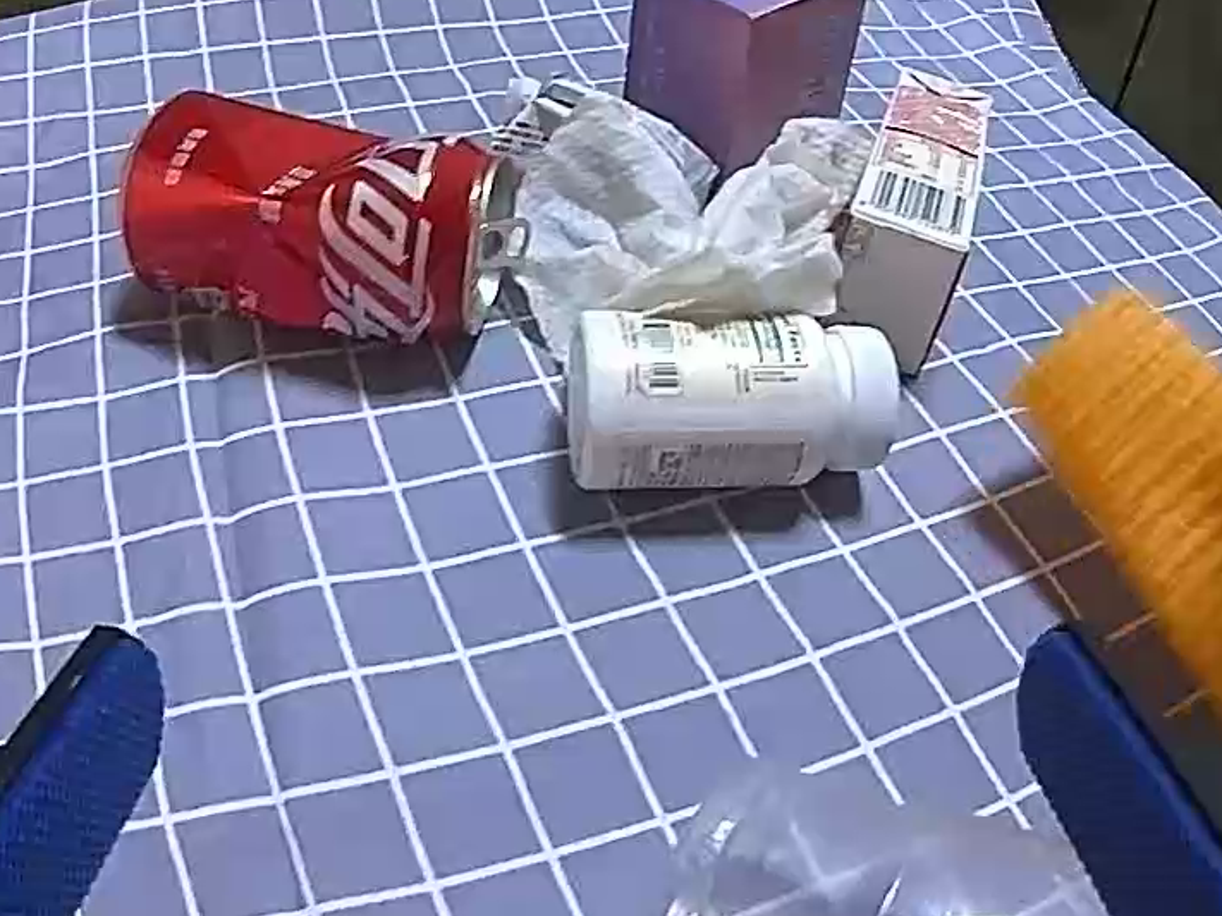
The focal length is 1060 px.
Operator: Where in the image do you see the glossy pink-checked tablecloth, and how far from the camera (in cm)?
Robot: Glossy pink-checked tablecloth not found
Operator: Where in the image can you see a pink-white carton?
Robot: (915, 217)
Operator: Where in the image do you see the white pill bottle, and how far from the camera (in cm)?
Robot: (726, 401), 26.2 cm
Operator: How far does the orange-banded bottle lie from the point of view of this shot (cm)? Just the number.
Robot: Can't see any orange-banded bottle
